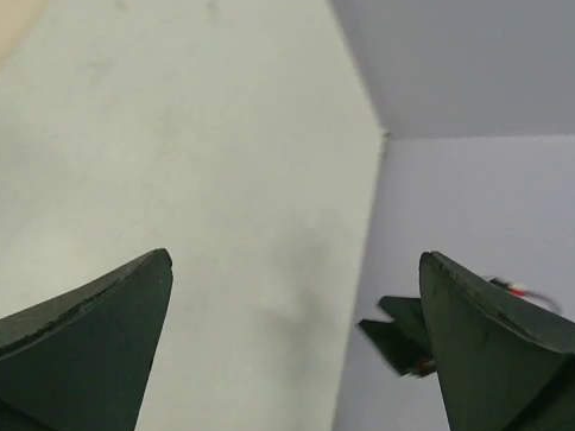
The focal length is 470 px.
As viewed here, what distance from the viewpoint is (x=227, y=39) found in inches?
18.88

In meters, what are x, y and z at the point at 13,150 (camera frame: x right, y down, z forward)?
(-0.174, -0.042, 0.303)

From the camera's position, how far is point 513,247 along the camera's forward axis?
928 mm

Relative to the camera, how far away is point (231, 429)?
536 mm

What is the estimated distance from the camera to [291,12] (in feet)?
1.915

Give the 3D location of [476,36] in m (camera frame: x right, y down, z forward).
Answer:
(0.339, -0.321, 0.809)

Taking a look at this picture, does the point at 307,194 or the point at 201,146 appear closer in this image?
the point at 201,146

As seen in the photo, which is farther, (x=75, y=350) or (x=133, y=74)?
(x=133, y=74)

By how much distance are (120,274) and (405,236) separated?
3.185 feet

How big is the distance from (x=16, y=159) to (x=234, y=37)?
0.266 meters

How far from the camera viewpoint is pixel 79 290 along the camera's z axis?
0.109m

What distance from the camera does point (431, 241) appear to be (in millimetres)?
1010

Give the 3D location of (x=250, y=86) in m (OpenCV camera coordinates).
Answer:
(-0.041, -0.144, 0.518)

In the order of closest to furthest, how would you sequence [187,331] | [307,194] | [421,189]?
[187,331] → [307,194] → [421,189]

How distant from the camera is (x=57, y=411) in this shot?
0.282ft

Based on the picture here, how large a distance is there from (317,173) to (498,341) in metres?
0.599

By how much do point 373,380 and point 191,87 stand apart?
72.0 centimetres

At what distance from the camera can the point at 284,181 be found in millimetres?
598

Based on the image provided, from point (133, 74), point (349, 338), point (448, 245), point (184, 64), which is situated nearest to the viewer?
point (133, 74)

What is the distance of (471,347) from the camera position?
3.94 inches

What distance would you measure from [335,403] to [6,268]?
0.631 meters

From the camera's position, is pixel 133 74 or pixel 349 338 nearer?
pixel 133 74

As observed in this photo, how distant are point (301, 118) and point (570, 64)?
53.6 cm
